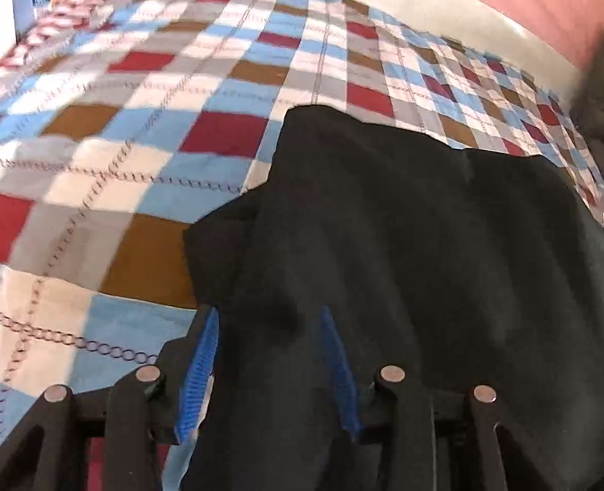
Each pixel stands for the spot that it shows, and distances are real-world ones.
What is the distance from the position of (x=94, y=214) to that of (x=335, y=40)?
20.65 inches

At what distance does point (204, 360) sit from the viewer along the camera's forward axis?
0.301ft

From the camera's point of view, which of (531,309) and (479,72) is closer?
(531,309)

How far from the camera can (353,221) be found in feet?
0.611

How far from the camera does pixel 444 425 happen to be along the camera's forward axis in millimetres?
69

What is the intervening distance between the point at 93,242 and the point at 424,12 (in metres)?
0.917

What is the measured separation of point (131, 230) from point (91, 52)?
0.335 meters

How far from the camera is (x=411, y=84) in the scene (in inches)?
19.16

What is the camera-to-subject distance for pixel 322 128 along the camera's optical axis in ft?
0.724

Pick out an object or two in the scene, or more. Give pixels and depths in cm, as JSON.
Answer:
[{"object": "large dark navy garment", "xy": [428, 247], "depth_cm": 19.0}, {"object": "checkered bedspread", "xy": [75, 162], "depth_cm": 21.9}]

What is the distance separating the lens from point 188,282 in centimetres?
19.6

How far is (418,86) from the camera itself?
49.1 cm

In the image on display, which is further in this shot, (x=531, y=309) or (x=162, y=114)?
(x=162, y=114)

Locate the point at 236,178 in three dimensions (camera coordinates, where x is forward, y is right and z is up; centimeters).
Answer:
(26.1, -5.5, 5.6)

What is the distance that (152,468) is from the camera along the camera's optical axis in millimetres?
46

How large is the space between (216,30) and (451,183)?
0.443 m

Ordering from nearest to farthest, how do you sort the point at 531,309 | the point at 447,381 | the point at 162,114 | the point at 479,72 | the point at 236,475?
the point at 236,475 < the point at 447,381 < the point at 531,309 < the point at 162,114 < the point at 479,72

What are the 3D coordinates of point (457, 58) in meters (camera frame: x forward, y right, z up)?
(0.652, 0.419, 0.470)
